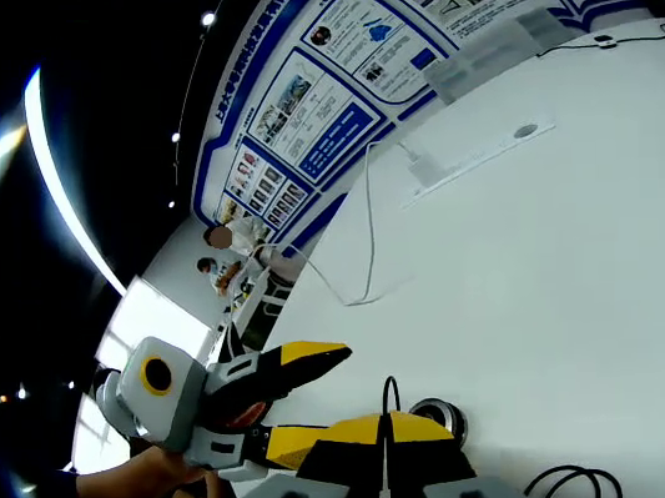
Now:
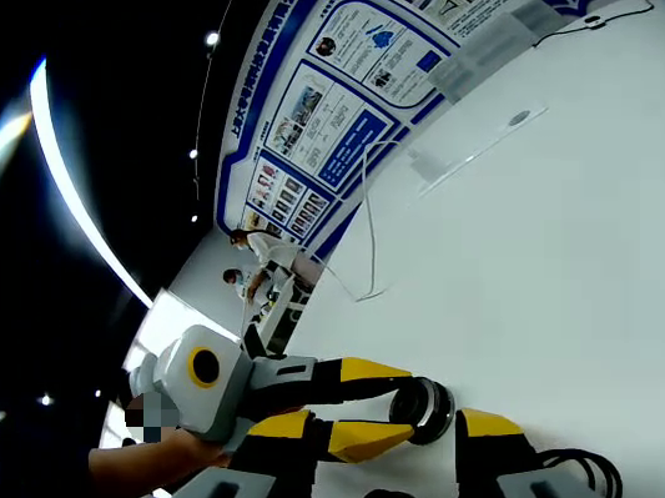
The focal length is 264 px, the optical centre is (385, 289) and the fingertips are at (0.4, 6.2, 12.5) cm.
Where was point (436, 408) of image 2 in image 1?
[454, 429]
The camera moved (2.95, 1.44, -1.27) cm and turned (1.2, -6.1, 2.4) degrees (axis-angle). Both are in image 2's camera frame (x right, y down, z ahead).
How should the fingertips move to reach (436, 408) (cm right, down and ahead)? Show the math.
Same point in image 1: (454, 429)
Lens distortion: too large to triangulate
Depth by eye ≈ 13.8 cm
Right of the camera ≈ 2.9 cm
Down from the camera ≈ 6.8 cm
Offset = (right, down, depth) − fingertips = (2.9, 6.8, 13.8) − (0.4, 6.2, 12.5) = (2.5, 0.6, 1.3) cm
Between the fingers? maybe
